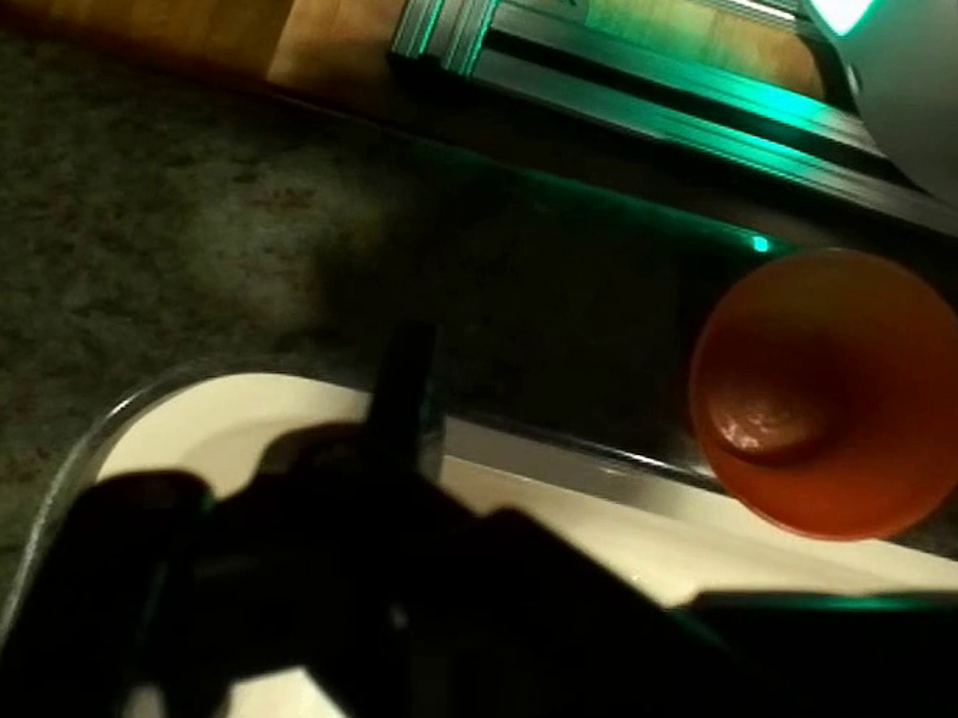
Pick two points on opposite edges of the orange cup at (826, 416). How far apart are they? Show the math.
True size ≈ 7.9 cm
Endpoints: (778, 523), (896, 263)
Apparent size = √((896 − 778)² + (523 − 263)²) = 286 px
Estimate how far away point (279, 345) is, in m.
0.365
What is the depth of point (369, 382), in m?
0.363
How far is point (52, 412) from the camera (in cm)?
36.3
